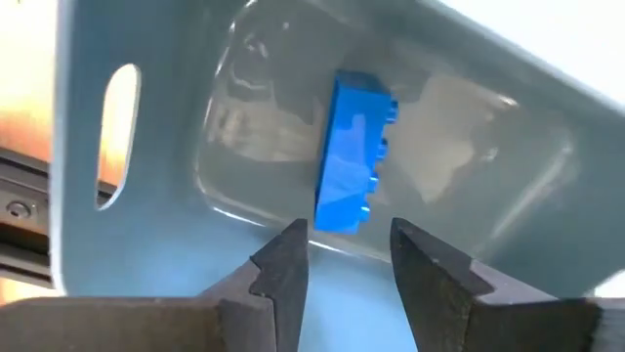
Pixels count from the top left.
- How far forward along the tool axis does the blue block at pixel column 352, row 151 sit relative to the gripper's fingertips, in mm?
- That'd be 31mm.
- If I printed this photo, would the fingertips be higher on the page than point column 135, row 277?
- Yep.
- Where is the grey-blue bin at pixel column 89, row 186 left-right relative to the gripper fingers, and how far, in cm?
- Something like 7cm to the left.
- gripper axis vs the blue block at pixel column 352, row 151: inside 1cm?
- Nope.
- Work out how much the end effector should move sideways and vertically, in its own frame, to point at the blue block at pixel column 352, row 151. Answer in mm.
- Move 5mm to the right and 22mm up.
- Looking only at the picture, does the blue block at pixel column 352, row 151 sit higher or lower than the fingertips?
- The blue block at pixel column 352, row 151 is higher in the picture.
